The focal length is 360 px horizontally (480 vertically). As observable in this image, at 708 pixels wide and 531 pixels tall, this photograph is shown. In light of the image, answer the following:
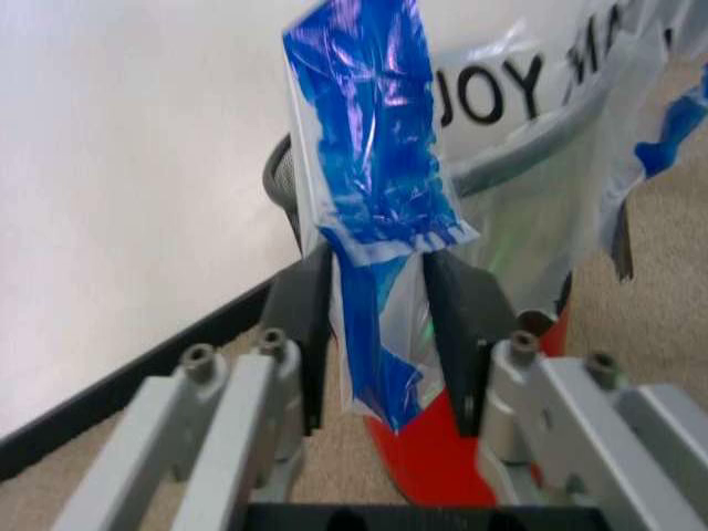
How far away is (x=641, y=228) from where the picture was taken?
0.49 meters

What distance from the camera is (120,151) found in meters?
0.46

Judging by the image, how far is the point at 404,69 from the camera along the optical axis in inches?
5.11

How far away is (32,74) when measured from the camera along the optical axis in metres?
0.41

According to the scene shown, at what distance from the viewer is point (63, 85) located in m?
0.42

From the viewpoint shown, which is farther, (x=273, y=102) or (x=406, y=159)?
(x=273, y=102)

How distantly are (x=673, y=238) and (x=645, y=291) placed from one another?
0.280 feet

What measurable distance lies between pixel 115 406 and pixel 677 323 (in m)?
0.76

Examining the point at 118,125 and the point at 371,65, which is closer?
the point at 371,65

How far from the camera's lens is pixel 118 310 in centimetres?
52.1

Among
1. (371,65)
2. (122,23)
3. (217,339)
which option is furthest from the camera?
(217,339)

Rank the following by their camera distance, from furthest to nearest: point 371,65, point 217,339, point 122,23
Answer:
point 217,339, point 122,23, point 371,65

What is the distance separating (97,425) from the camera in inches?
21.78

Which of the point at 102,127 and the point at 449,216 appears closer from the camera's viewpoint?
the point at 449,216

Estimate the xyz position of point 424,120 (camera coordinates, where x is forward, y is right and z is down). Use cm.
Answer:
(13.2, 2.7, -4.1)

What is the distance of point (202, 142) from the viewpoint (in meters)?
0.50

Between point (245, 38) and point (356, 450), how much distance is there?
0.42 m

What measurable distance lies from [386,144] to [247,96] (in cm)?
43.1

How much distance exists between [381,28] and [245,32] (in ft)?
1.37

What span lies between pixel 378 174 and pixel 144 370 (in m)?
0.56

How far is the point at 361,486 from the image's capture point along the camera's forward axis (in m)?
0.38

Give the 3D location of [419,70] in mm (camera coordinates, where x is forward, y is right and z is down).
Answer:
(130, 25, -54)

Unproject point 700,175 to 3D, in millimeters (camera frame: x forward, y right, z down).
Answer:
(520, 513, -103)
